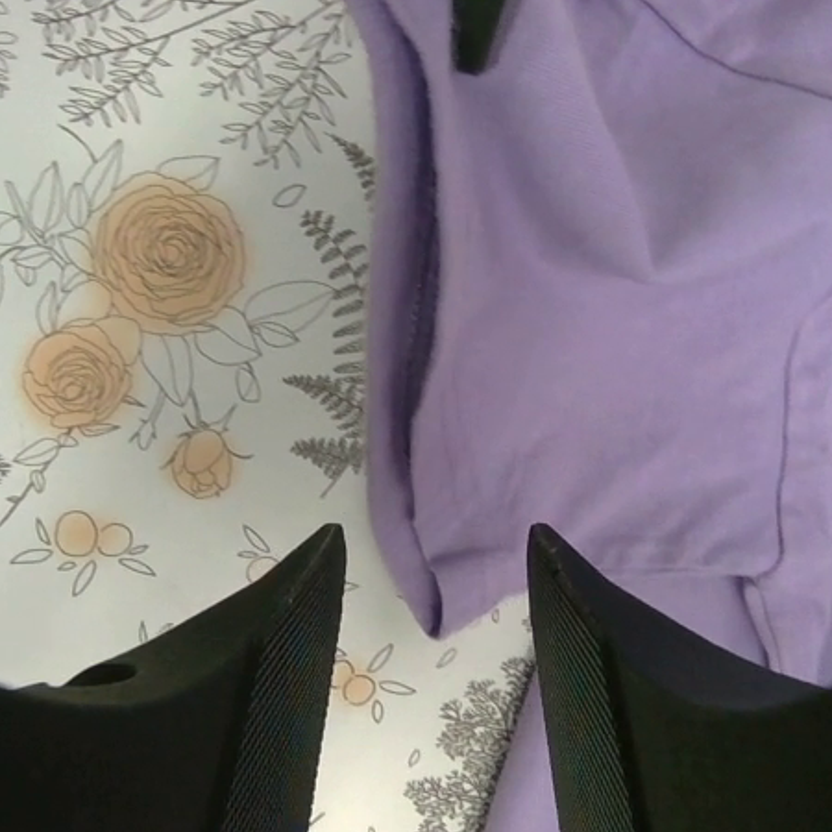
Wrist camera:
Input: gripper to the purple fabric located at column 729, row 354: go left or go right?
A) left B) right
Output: B
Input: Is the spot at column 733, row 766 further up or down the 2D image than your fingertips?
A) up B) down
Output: B
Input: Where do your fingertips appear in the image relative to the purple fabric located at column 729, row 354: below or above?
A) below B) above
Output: A
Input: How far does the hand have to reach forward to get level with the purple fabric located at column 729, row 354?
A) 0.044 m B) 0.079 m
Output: B
